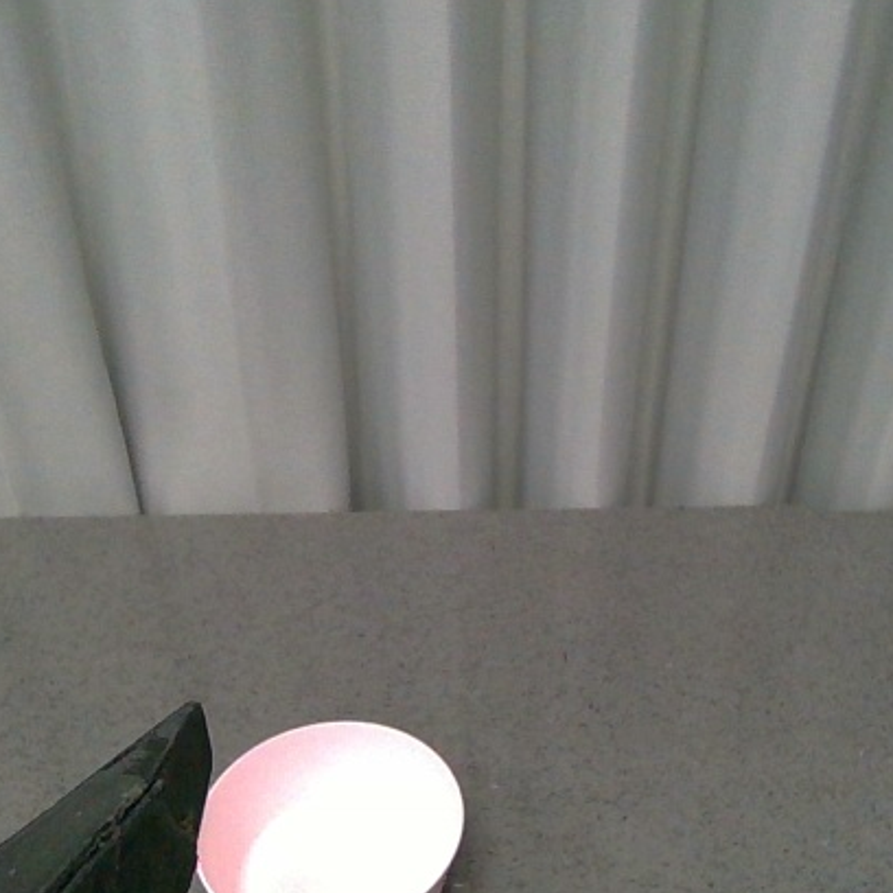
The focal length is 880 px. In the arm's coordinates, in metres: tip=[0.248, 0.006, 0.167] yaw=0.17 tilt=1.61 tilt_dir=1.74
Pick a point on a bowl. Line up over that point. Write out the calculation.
Bowl: pixel (329, 843)
Going straight down, the gripper lands: below the image
Gap right in the image ~ -0.087 m
Gap up in the image ~ 0.236 m
Image right, in the arm's axes = (cos(yaw), sin(yaw)) = (cos(0.17), sin(0.17)) = (0.986, 0.169)
Image up, in the arm's axes = (-sin(yaw), cos(yaw)) = (-0.169, 0.986)
Move = gap right * image right + gap up * image up = -0.087 * (0.986, 0.169) + 0.236 * (-0.169, 0.986) = (-0.126, 0.218) m
New position = tip + move = (0.248, 0.006) + (-0.126, 0.218) = (0.122, 0.224) m
Distance to move = sqrt((-0.126)**2 + 0.218**2) = 0.252 m
Lined up before the move (within 0.02 m)? 0.252 >= 0.02, so no
